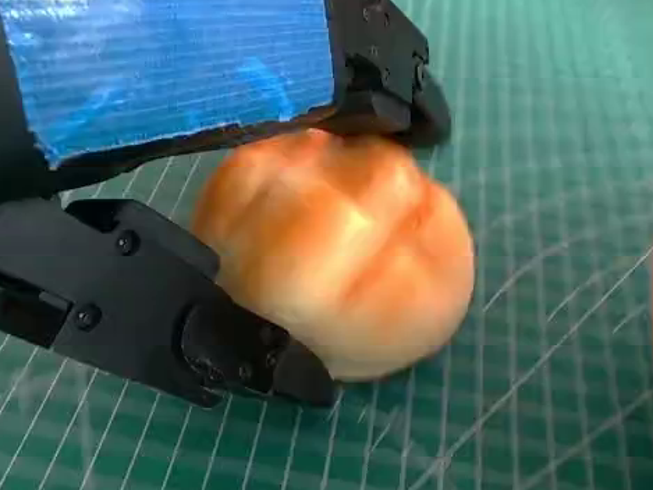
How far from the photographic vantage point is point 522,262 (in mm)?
182

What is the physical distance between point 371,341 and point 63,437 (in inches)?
3.26

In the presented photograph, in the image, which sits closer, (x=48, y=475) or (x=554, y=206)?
(x=48, y=475)

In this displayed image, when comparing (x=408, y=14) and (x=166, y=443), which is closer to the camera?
(x=166, y=443)

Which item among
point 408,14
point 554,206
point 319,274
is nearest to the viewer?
point 319,274

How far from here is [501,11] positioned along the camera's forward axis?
0.920 ft

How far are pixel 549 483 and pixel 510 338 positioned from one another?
4.1cm

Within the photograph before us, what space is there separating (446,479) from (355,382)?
0.034 meters

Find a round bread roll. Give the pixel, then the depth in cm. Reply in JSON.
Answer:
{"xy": [339, 245], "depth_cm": 12.5}

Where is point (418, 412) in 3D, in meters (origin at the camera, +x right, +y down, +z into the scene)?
(0.025, 0.046, 0.150)

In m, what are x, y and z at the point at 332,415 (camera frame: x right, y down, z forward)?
(0.002, 0.046, 0.149)

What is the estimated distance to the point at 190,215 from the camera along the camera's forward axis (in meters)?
0.189

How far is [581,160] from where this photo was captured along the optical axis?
0.700 feet

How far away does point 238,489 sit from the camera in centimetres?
13.7

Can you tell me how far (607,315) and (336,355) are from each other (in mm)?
95

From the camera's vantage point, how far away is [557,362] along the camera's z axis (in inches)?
6.33

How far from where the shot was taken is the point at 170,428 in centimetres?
14.6

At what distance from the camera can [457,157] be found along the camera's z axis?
212mm
